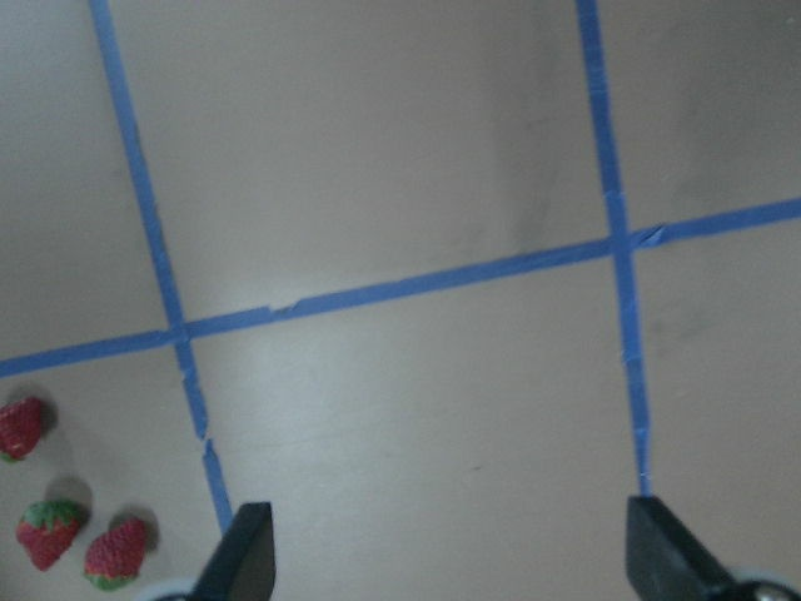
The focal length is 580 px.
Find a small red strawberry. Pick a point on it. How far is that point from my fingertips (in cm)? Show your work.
Where the fingertips would meet: pixel (446, 511), depth ≈ 16.0 cm
Small red strawberry: pixel (48, 526), depth ≈ 32.7 cm
Ahead = object depth - fingertip depth = 32.7 - 16.0 = 16.7 cm
Right of the fingertips ≈ -21.3 cm
Down from the fingertips ≈ 6.9 cm
Total distance = √(ahead² + right² + down²) = √(16.7² + (-21.3)² + 6.9²) = 27.9 cm
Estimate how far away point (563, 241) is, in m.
0.31
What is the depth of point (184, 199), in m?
0.31
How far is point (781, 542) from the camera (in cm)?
32.8
